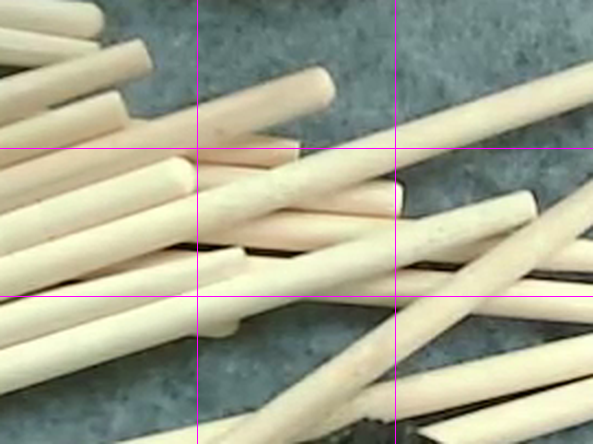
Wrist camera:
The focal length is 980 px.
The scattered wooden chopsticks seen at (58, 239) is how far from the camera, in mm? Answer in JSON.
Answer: {"answer_mm": 138}
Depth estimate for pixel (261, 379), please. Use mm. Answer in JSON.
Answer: {"answer_mm": 142}
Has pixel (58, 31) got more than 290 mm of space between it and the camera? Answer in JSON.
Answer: {"answer": false}
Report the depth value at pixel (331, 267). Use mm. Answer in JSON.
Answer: {"answer_mm": 134}
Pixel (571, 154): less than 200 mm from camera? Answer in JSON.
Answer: {"answer": true}
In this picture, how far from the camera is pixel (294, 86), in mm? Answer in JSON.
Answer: {"answer_mm": 138}
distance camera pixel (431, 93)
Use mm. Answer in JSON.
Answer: {"answer_mm": 150}
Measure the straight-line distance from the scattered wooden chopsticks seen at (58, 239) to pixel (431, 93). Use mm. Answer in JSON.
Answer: {"answer_mm": 57}
